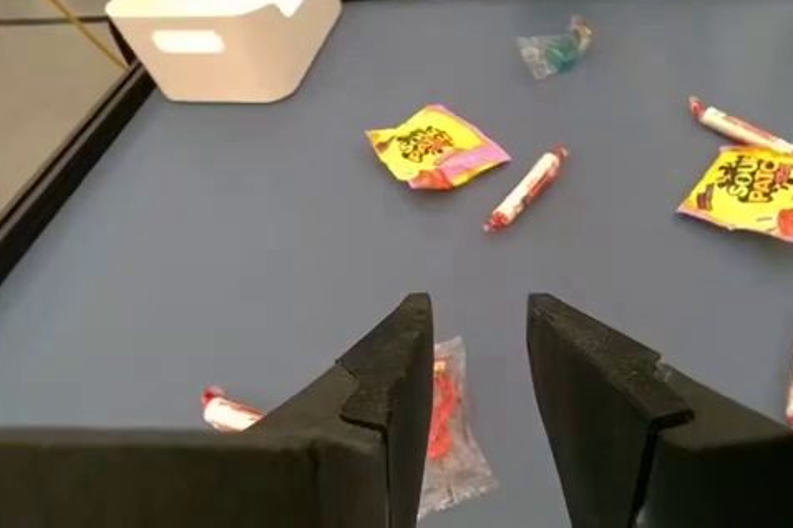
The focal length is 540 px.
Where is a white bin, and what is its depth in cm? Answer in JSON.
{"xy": [224, 15], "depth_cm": 38.7}
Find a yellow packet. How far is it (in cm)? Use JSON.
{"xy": [435, 151], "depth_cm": 36.6}
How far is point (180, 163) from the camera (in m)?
0.405
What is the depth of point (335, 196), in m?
0.362
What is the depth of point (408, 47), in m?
0.482
